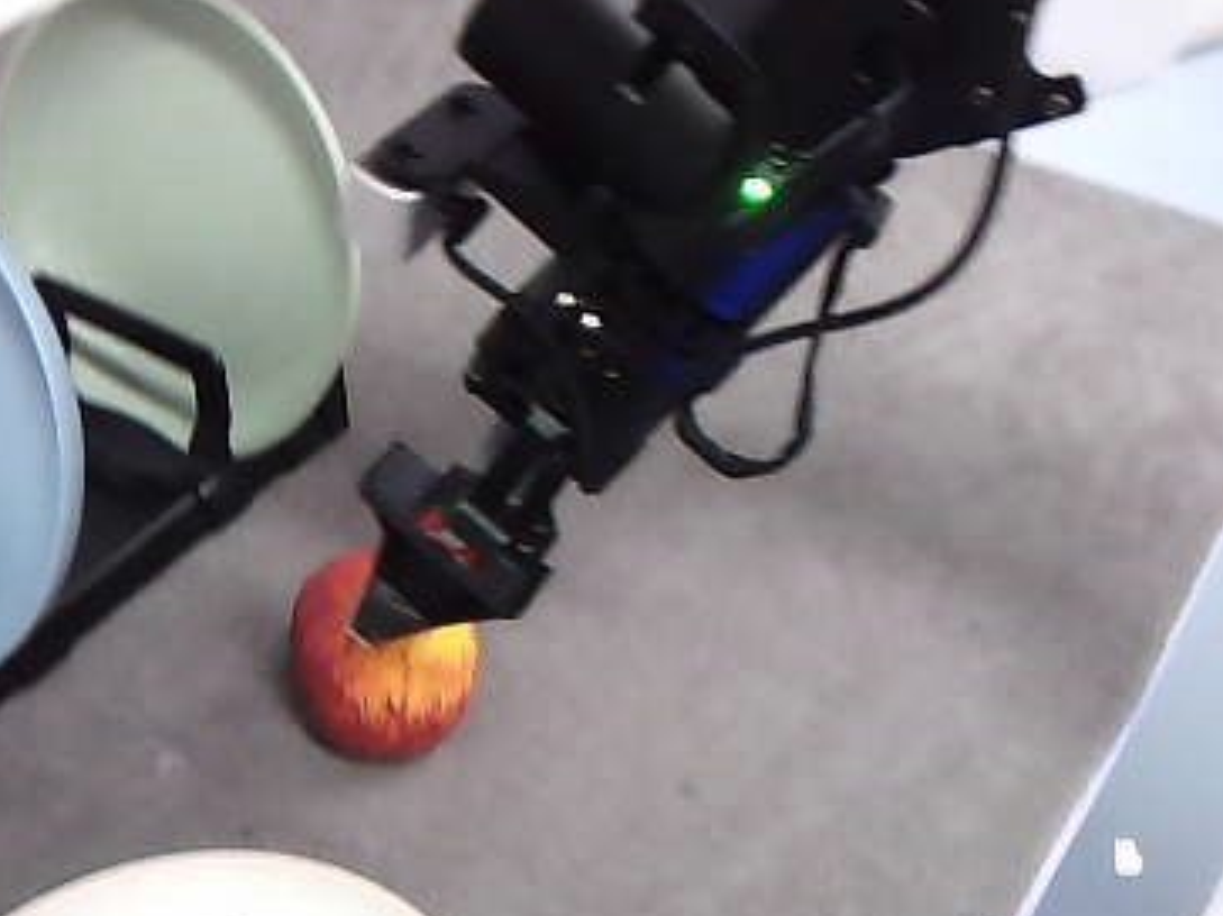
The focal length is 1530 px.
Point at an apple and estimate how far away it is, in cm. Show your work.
Pixel: (379, 702)
Opposite edges: (295, 607), (455, 724)
Apparent size = √((455 − 295)² + (724 − 607)²) = 198 px
Physical size ≈ 7.3 cm
Depth = focal length × physical size / apparent size = 1530 × 7.3 / 198 = 56.4 cm
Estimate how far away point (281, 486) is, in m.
0.69
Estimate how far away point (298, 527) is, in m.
0.68
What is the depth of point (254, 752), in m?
0.59
